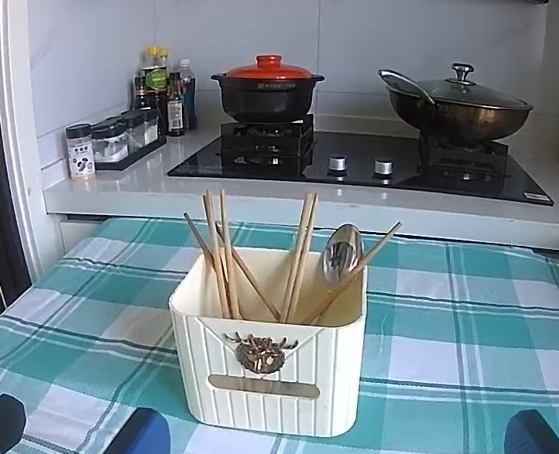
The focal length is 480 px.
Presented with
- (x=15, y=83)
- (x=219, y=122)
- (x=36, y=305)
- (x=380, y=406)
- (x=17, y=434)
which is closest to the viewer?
(x=17, y=434)

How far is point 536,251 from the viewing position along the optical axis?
2.393 ft

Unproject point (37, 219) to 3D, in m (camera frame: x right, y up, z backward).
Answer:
(-0.492, 0.026, -0.879)

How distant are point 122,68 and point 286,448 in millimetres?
1073

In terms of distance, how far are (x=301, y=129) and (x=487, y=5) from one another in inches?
24.81

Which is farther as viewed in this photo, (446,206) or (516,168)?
(516,168)

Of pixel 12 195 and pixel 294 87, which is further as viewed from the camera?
pixel 294 87

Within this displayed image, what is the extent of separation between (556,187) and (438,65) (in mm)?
489

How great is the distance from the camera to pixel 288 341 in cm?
36.0

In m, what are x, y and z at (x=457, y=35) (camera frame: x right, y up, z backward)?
(0.463, 0.531, -1.149)

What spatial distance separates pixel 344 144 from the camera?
114.3cm

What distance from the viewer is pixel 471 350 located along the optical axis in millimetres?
506

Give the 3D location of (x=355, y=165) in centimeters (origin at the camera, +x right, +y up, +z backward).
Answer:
(15.6, 13.0, -97.6)

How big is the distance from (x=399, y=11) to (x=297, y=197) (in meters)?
0.701

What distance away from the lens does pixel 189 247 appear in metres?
0.762

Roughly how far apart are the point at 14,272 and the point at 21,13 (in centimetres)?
52.5

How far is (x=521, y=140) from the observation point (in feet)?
3.972

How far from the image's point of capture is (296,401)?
0.385 metres

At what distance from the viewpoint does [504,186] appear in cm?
87.3

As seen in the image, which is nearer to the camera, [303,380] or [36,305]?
[303,380]

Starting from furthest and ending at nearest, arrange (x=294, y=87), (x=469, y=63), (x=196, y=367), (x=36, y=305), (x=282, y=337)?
(x=469, y=63) → (x=294, y=87) → (x=36, y=305) → (x=196, y=367) → (x=282, y=337)

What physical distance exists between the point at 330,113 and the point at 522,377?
38.97 inches

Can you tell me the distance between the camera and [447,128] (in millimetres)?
888
